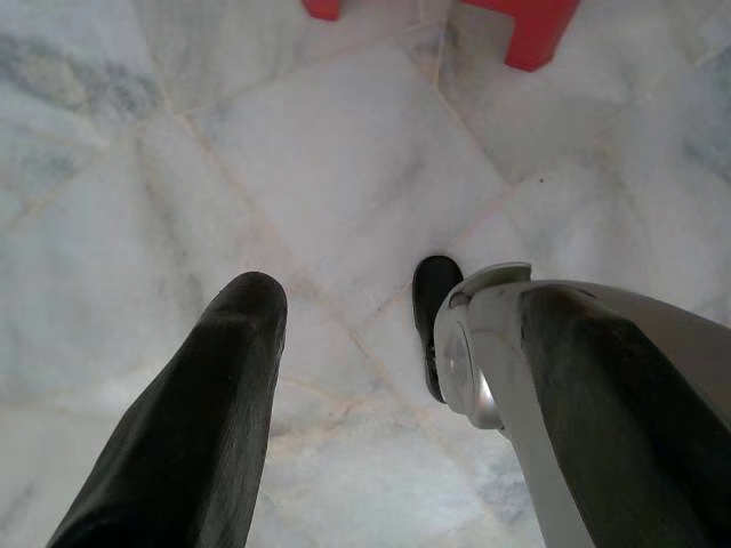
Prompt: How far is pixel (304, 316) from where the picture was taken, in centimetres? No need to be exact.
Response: 63 cm

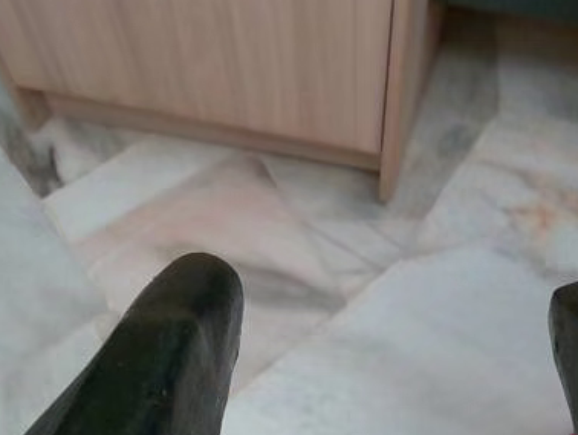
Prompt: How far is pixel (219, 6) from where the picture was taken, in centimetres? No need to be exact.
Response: 72 cm

